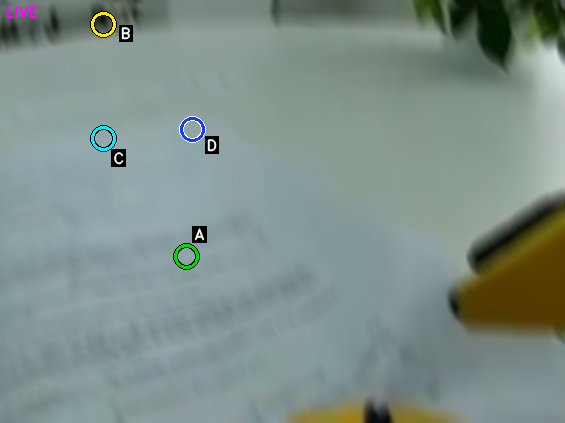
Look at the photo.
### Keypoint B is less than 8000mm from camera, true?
yes

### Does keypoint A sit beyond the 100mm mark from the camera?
yes

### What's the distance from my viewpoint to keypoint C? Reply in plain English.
326mm from the camera.

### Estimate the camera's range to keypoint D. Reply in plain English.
333mm or so.

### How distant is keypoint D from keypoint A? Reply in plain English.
approx 168mm

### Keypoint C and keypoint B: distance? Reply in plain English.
Around 4671mm, point to point.

